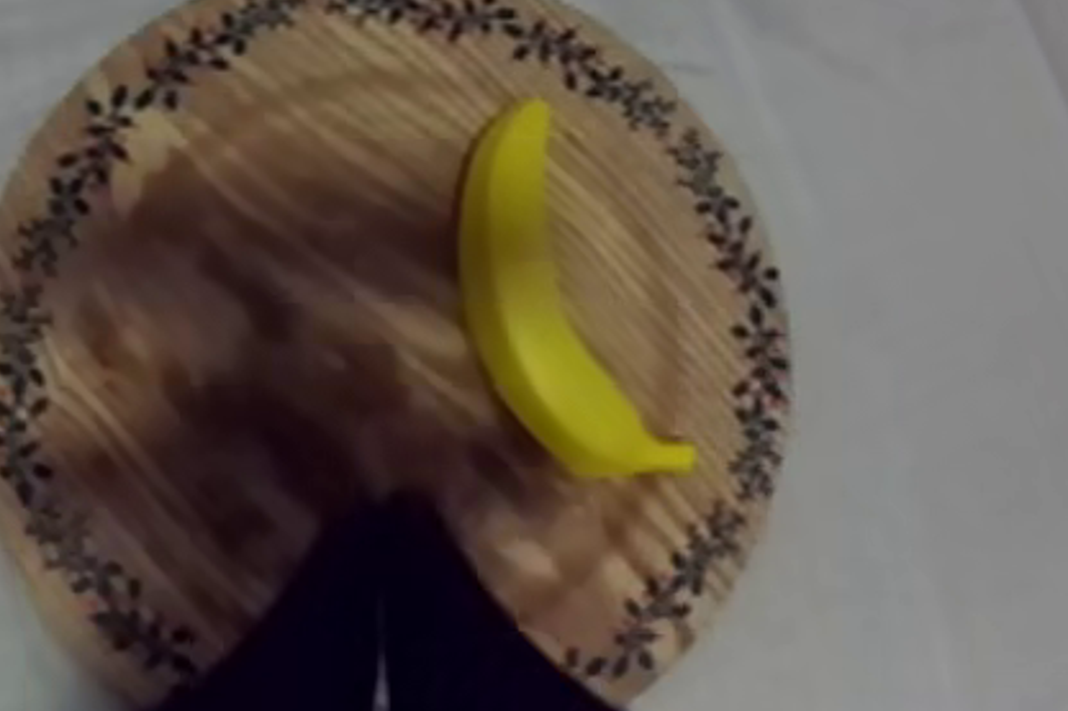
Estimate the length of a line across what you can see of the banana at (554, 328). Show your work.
Physical size ≈ 12.7 cm
Opposite edges: (474, 142), (617, 475)
Size in pixels = √((617 - 474)² + (475 - 142)²) = 362 px
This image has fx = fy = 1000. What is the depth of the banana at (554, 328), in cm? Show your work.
Depth = focal length · physical size / size in pixels = 1000 · 12.7 / 362 = 35.1 cm
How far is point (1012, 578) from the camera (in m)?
0.385
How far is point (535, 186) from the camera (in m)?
0.345
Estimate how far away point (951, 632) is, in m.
0.376
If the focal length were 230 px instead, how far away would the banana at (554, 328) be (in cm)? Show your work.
Depth = focal length · physical size / size in pixels = 230 · 12.7 / 362 = 8.1 cm
